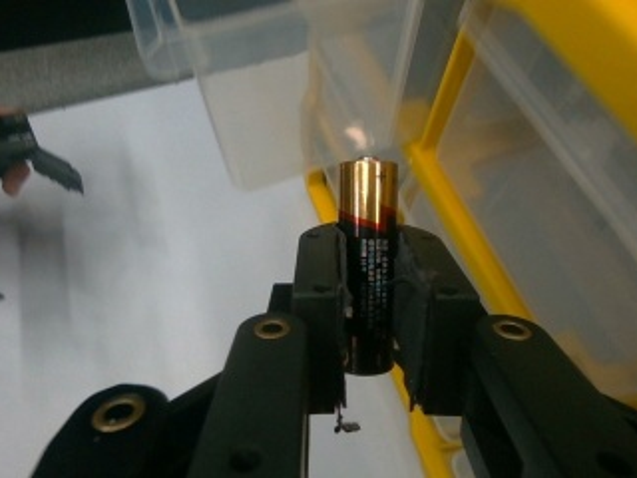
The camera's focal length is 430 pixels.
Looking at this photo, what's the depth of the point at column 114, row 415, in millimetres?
57 millimetres

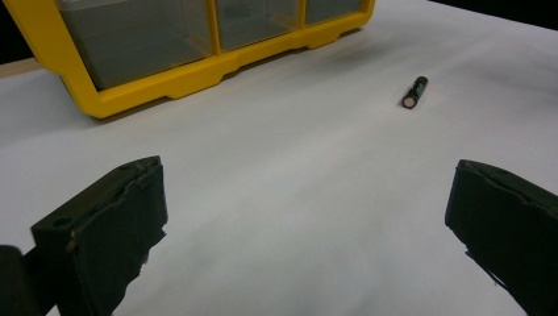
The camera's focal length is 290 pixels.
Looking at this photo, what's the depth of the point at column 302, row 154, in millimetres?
230 millimetres

